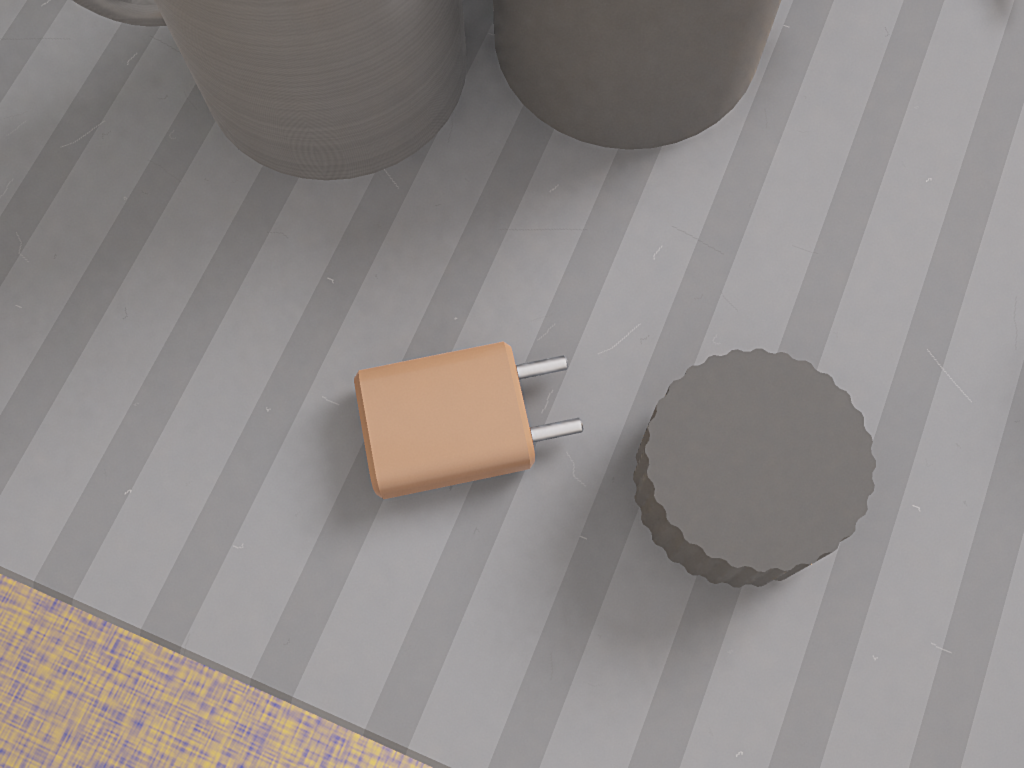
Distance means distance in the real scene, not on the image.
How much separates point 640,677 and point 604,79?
0.166 meters

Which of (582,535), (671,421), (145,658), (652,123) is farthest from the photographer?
(145,658)

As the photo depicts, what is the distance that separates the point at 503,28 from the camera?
0.316 meters

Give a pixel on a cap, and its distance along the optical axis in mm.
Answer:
(753, 468), 267 mm

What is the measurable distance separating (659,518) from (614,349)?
0.058 meters

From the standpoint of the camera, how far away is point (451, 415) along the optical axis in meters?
0.287

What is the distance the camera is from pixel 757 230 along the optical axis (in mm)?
322

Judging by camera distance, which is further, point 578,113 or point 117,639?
point 117,639

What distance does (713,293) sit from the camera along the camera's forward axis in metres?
0.315

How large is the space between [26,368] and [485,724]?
0.555ft

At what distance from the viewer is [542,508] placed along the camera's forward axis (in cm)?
29.5

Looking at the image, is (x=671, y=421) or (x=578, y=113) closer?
(x=671, y=421)

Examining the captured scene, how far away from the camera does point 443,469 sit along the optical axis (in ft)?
0.931

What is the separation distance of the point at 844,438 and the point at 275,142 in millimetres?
182

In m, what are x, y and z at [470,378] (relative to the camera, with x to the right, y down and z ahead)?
(-0.012, -0.002, 0.291)

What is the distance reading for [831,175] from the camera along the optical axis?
32.7 cm

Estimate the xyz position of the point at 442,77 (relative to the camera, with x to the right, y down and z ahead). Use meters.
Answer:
(-0.021, -0.091, 0.312)

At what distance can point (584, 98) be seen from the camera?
309 mm
